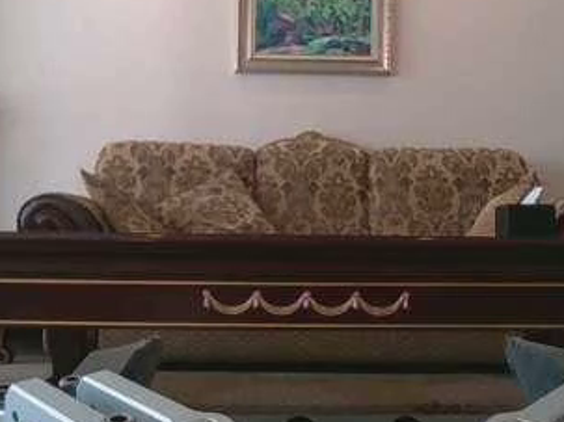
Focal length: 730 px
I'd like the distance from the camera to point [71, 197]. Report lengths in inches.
roughly 110.3 inches
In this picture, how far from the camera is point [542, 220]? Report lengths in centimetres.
roughly 177.9 centimetres
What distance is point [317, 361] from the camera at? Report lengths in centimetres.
roughly 277.9 centimetres
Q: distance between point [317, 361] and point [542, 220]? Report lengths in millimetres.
roughly 1248 millimetres
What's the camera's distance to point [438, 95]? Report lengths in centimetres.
roughly 373.3 centimetres
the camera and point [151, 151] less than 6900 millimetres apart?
yes
